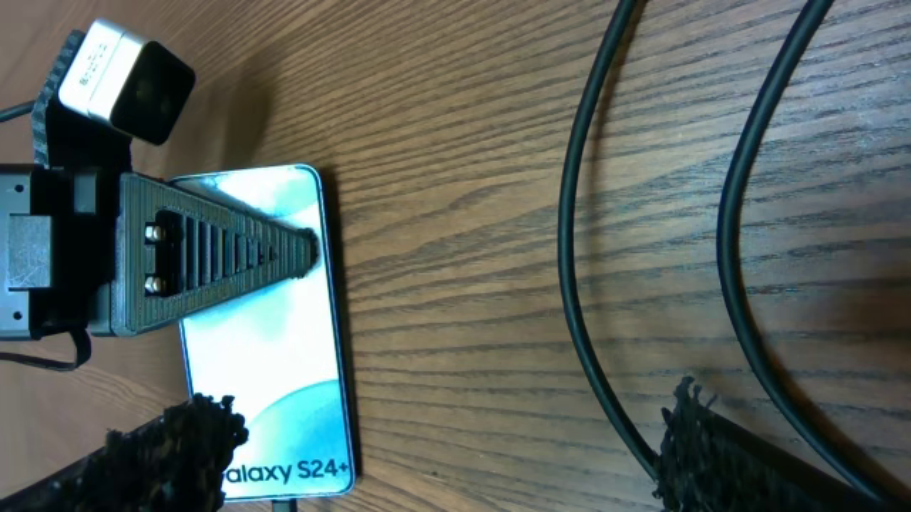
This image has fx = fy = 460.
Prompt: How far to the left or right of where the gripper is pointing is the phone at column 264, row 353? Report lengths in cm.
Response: left: 8.9 cm

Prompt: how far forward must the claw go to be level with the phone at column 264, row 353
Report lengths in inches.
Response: around 4.1 in

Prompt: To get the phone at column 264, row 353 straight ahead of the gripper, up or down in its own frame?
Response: down

